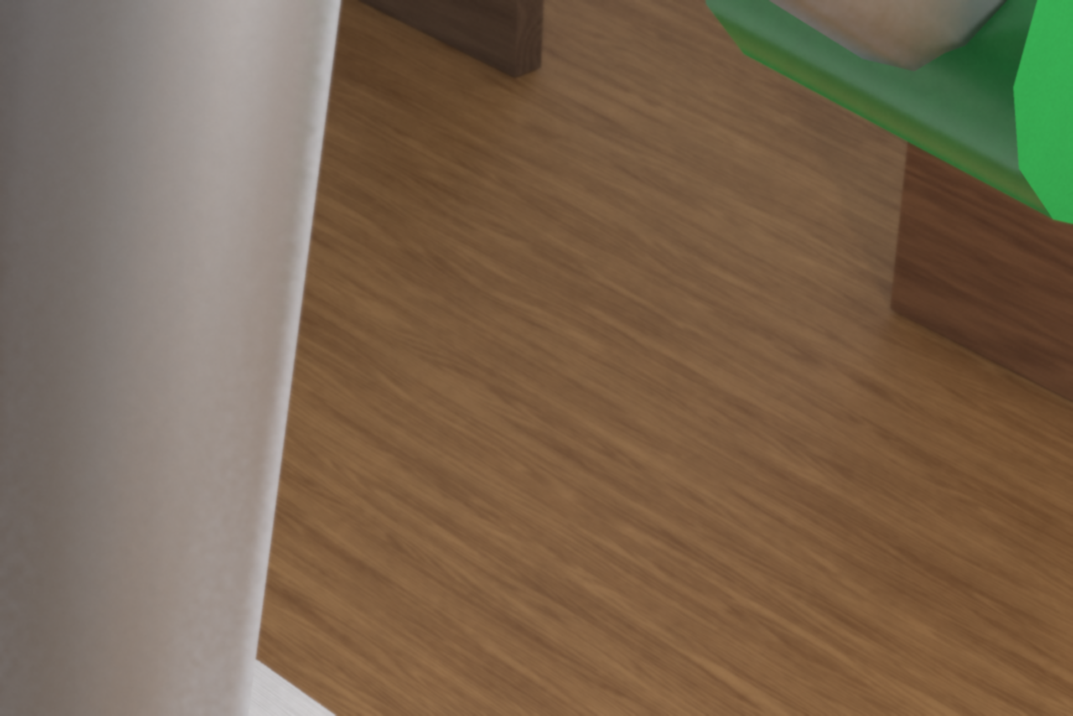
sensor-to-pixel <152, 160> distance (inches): 18.2
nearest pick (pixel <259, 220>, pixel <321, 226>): pixel <259, 220>
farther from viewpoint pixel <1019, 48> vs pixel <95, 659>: pixel <1019, 48>
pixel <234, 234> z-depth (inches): 18.7
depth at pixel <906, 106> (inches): 26.9
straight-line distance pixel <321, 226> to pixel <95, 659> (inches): 93.2
